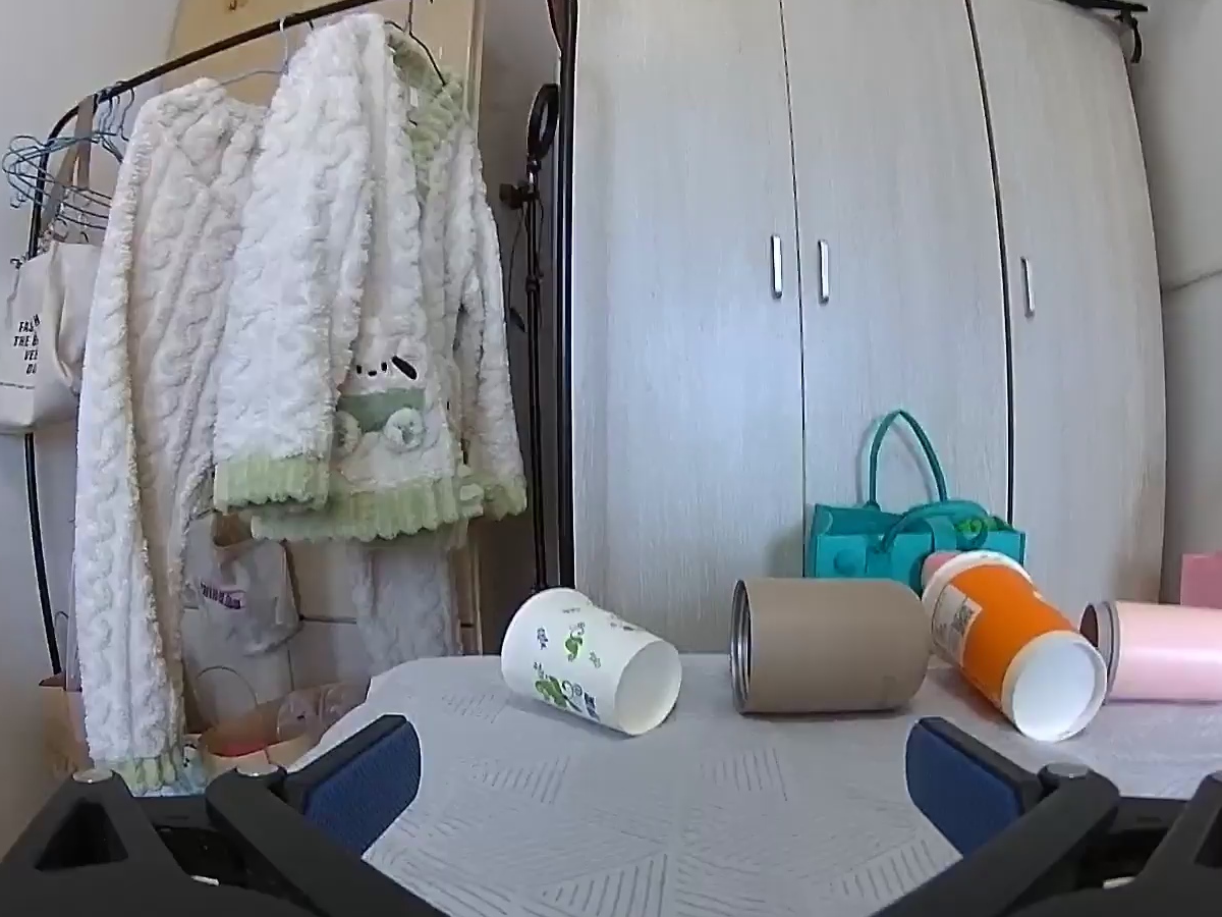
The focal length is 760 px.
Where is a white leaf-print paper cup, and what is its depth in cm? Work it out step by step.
Pixel: (569, 654)
Edge pixels: (509, 627), (678, 694)
Size in pixels = √((678 − 509)² + (694 − 627)²) = 182 px
Actual size ≈ 9.9 cm
Depth = focal length × actual size / size in pixels = 760 × 9.9 / 182 = 41.3 cm
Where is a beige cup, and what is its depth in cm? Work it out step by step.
Pixel: (812, 645)
Edge pixels: (829, 580), (829, 711)
Size in pixels = 711 − 580 = 131 px
Actual size ≈ 7.2 cm
Depth = focal length × actual size / size in pixels = 760 × 7.2 / 131 = 41.8 cm
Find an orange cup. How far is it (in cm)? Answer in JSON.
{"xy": [993, 627], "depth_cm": 39.6}
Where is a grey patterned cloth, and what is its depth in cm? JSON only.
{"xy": [722, 819], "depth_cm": 29.6}
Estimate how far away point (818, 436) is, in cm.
110.6
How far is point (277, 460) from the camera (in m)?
0.637
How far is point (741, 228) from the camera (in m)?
1.063
